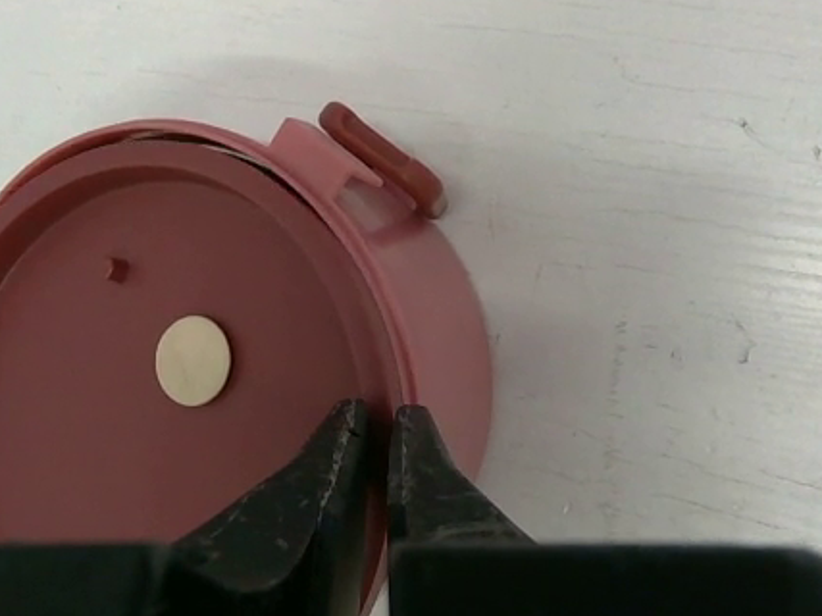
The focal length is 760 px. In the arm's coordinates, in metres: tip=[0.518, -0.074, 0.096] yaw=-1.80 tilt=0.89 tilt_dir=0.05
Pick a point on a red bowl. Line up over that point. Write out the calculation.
Red bowl: at (462, 359)
Spot straight below the gripper: (457, 392)
Error right in the image ≈ -0.001 m
Error up in the image ≈ 0.008 m
Image right, in the arm's axes = (cos(yaw), sin(yaw)) = (cos(-1.80), sin(-1.80)) = (-0.227, -0.974)
Image up, in the arm's axes = (-sin(yaw), cos(yaw)) = (0.974, -0.227)
Move = error right * image right + error up * image up = -0.001 * (-0.227, -0.974) + 0.008 * (0.974, -0.227) = (0.008, -0.001) m
Target = tip + move = (0.518, -0.074) + (0.008, -0.001) = (0.526, -0.075) m
Length of the move = sqrt(0.008^2 + (-0.001)^2) = 0.008 m
Lined up already (within 0.02 m)? 0.008 < 0.02, so yes
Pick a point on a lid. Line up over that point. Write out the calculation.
Lid: at (62, 426)
Spot straight below the gripper: (457, 392)
Error right in the image ≈ -0.095 m
Error up in the image ≈ -0.008 m
Image right, in the arm's axes = (cos(yaw), sin(yaw)) = (cos(-1.80), sin(-1.80)) = (-0.227, -0.974)
Image up, in the arm's axes = (-sin(yaw), cos(yaw)) = (0.974, -0.227)
Move = error right * image right + error up * image up = -0.095 * (-0.227, -0.974) + (-0.008) * (0.974, -0.227) = (0.014, 0.094) m
Target = tip + move = (0.518, -0.074) + (0.014, 0.094) = (0.532, 0.020) m
Length of the move = sqrt(0.014^2 + 0.094^2) = 0.095 m
Lined up already (within 0.02 m)? 0.095 >= 0.02, so no
